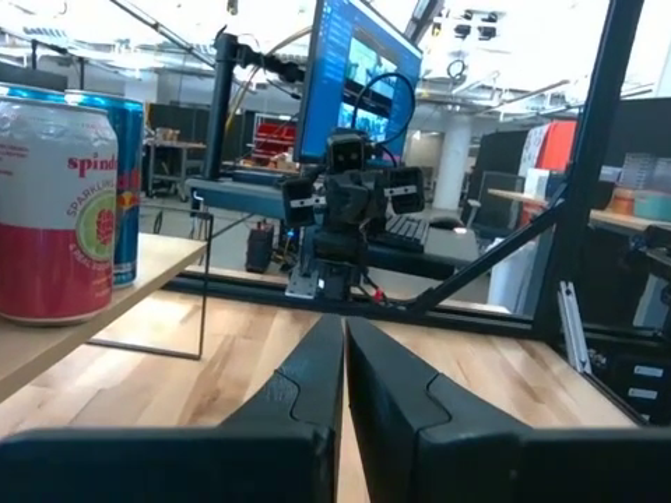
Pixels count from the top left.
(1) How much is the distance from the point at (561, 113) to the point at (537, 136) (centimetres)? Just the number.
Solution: 65.9
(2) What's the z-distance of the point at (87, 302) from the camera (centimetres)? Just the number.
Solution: 24.7
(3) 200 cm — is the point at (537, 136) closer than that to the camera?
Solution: no
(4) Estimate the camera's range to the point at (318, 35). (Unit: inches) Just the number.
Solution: 39.5
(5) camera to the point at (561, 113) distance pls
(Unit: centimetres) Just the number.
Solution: 409.0
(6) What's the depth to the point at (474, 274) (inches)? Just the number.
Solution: 29.9
